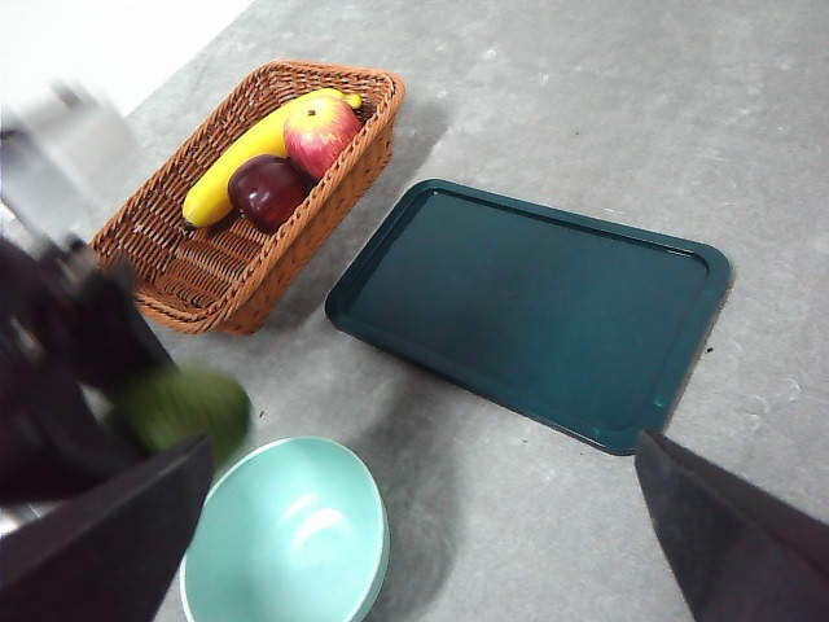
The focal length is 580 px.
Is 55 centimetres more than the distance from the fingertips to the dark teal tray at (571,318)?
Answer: Yep
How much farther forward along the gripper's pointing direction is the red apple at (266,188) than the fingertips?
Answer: 39.1 centimetres along the approach axis.
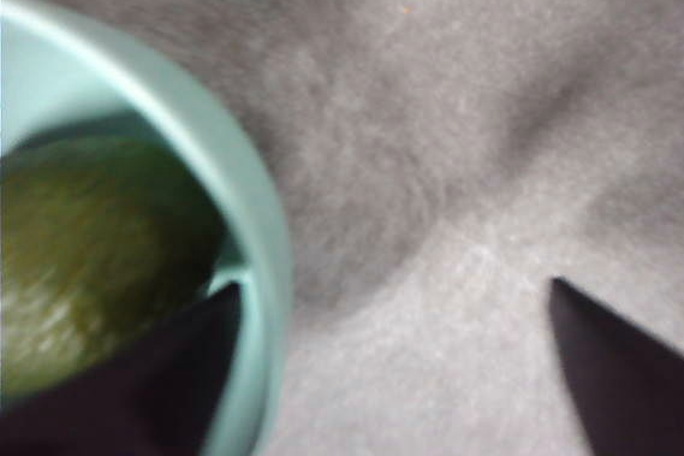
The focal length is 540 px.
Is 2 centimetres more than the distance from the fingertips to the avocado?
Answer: Nope
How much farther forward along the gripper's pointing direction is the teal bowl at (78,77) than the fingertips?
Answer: 2.0 centimetres along the approach axis.
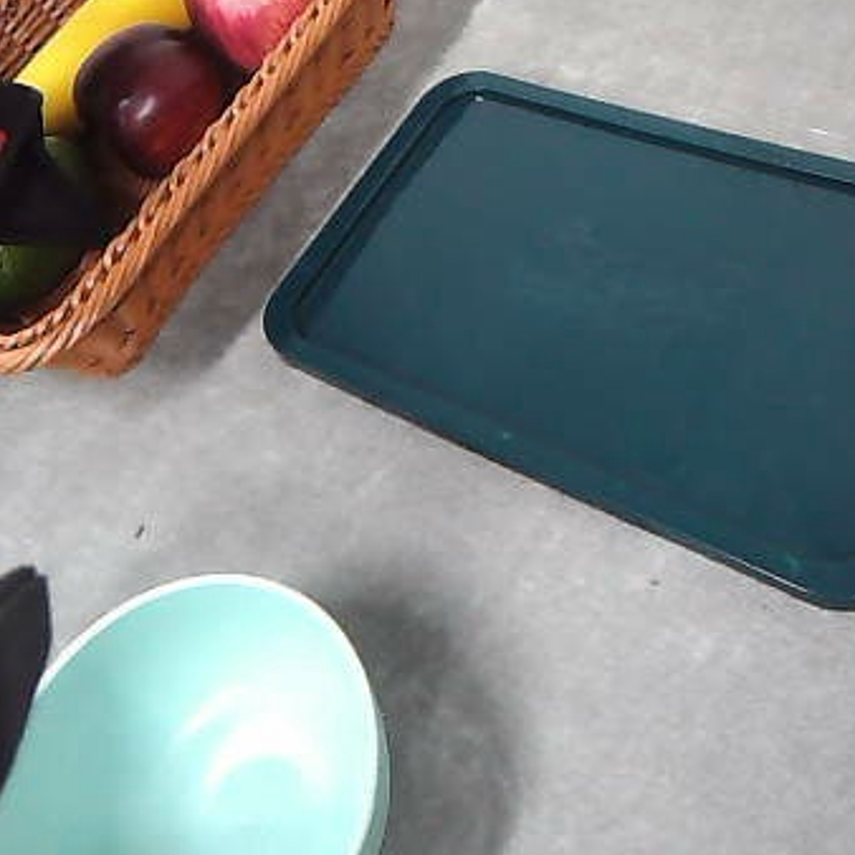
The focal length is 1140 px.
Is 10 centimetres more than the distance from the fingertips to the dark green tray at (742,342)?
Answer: Nope
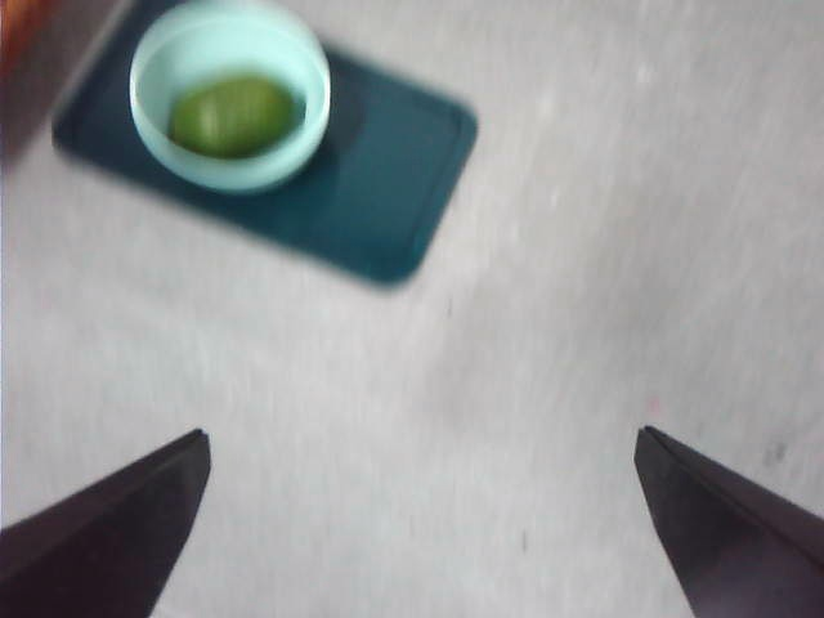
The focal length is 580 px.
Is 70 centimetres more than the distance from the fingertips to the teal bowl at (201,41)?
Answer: Yep
